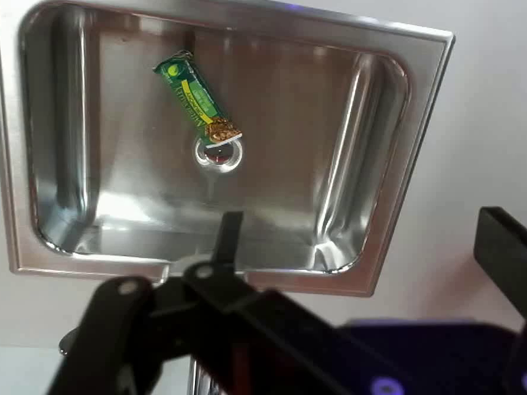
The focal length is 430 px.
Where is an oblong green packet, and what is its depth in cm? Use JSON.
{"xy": [176, 69], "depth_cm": 54.4}
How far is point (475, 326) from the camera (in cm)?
9.8
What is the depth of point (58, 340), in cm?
68.0
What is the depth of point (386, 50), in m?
0.474
